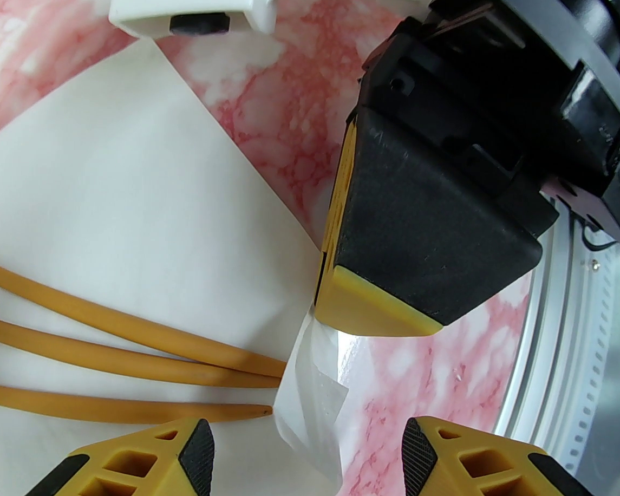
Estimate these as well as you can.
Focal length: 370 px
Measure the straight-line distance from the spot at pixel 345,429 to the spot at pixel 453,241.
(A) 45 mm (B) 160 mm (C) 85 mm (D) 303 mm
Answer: C
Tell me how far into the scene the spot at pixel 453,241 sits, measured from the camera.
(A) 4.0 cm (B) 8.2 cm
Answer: B
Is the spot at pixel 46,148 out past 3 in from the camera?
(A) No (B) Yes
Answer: B
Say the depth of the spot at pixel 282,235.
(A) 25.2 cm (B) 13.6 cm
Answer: B
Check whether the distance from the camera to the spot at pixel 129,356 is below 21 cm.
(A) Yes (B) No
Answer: A
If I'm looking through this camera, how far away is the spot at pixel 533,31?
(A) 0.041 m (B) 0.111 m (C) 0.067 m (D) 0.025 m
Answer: A
